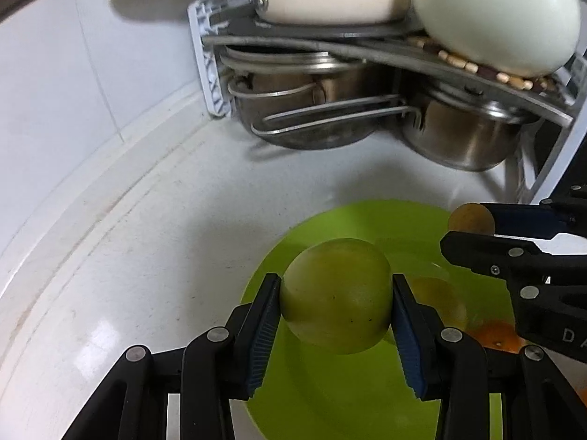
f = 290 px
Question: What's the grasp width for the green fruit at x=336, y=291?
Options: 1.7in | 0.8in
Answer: 1.7in

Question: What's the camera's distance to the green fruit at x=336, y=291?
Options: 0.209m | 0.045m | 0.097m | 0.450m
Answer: 0.097m

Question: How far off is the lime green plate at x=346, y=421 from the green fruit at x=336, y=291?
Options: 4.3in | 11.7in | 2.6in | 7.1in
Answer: 4.3in

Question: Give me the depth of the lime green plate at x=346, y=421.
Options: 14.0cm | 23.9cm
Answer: 14.0cm

